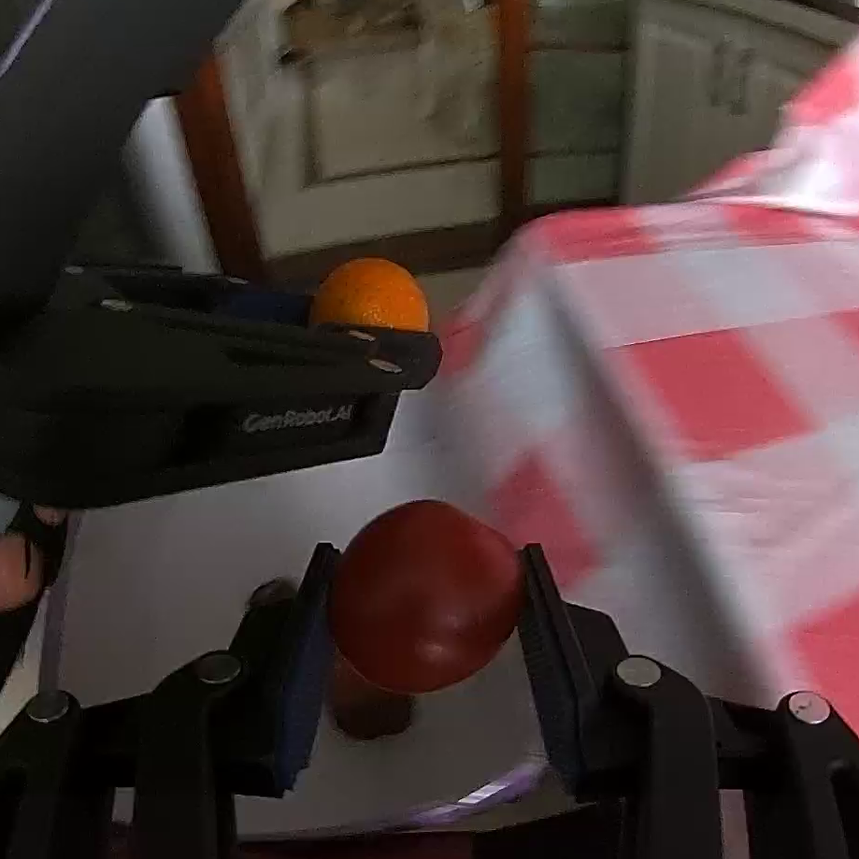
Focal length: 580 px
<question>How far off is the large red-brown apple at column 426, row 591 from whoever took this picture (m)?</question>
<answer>0.10 meters</answer>
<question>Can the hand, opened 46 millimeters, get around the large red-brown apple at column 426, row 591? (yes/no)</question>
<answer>yes</answer>
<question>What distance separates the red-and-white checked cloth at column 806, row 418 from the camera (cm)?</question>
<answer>17 centimeters</answer>
